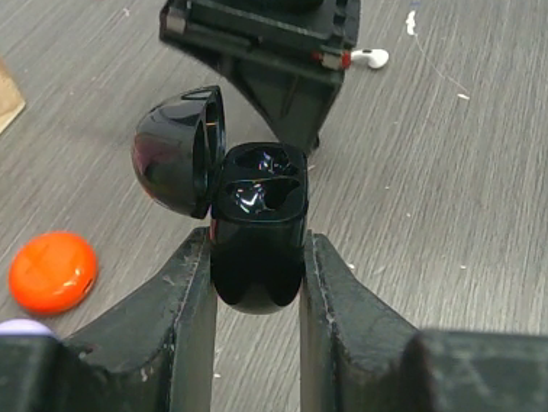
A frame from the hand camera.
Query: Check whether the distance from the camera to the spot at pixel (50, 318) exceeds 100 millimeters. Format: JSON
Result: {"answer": true}
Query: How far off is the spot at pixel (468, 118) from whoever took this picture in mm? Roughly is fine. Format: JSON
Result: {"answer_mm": 384}
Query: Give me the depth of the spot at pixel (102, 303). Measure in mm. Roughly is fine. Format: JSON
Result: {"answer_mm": 322}
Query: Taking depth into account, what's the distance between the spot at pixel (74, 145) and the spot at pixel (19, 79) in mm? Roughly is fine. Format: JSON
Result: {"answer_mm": 102}
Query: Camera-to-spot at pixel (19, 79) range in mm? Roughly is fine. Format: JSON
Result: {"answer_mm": 450}
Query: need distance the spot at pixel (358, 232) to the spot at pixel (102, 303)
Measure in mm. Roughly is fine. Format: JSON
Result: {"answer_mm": 153}
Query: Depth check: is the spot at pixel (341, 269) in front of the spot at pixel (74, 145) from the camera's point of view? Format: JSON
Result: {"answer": true}
